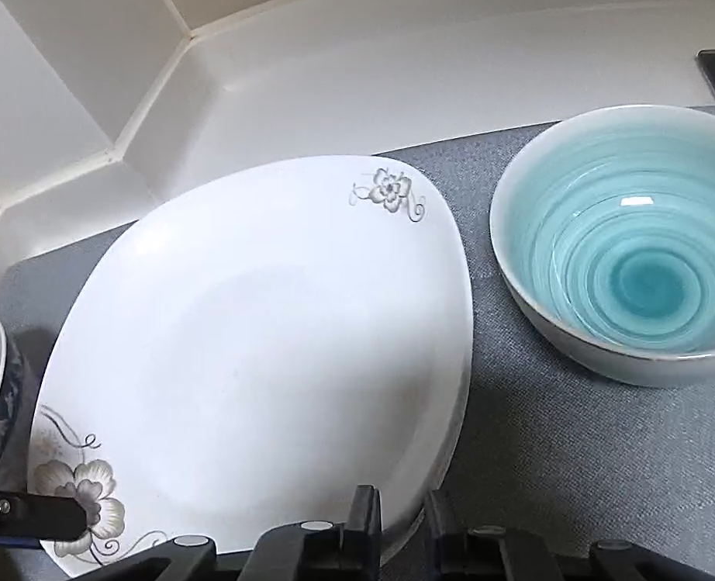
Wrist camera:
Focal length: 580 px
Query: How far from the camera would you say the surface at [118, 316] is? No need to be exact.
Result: 29 centimetres
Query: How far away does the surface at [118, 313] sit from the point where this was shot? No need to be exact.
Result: 29 centimetres
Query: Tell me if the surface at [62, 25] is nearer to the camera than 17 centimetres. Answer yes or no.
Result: no
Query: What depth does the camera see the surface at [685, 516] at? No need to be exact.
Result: 16 centimetres
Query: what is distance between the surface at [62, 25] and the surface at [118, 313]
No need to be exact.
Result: 19 centimetres
